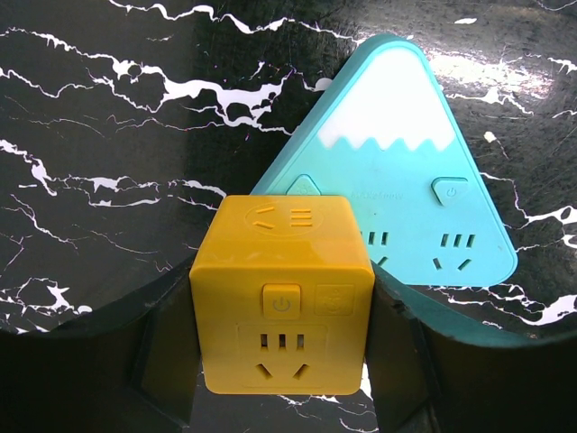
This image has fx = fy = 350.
<question>What's the distance from the claw tips to the yellow cube plug?
A. 39 mm
B. 81 mm</question>
<answer>A</answer>
